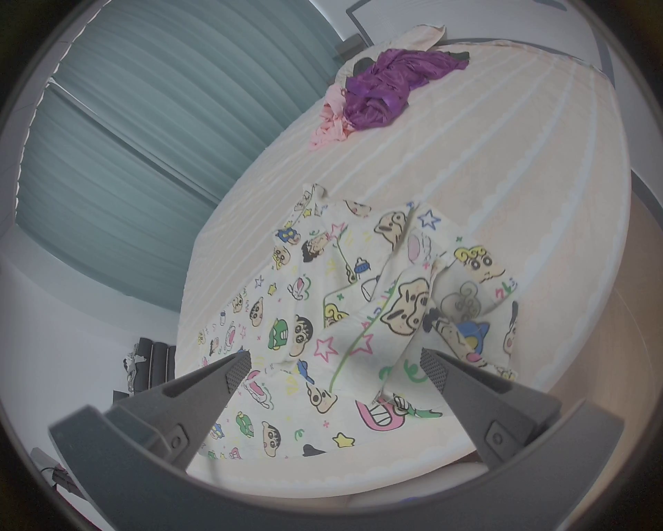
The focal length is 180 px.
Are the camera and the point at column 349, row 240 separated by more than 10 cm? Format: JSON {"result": true}
